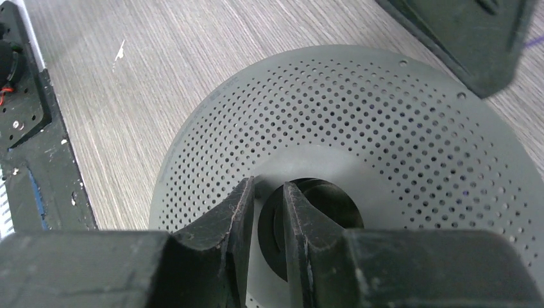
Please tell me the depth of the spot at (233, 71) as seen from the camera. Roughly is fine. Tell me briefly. The depth at the spot at (233, 71) is 24 centimetres.
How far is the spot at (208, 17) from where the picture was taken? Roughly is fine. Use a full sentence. Looking through the camera, the spot at (208, 17) is about 26 centimetres away.
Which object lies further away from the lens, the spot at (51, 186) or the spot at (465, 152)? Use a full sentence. Of the two, the spot at (51, 186) and the spot at (465, 152), the farther is the spot at (51, 186).
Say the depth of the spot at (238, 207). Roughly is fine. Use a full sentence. In camera coordinates, the spot at (238, 207) has a depth of 10 centimetres.
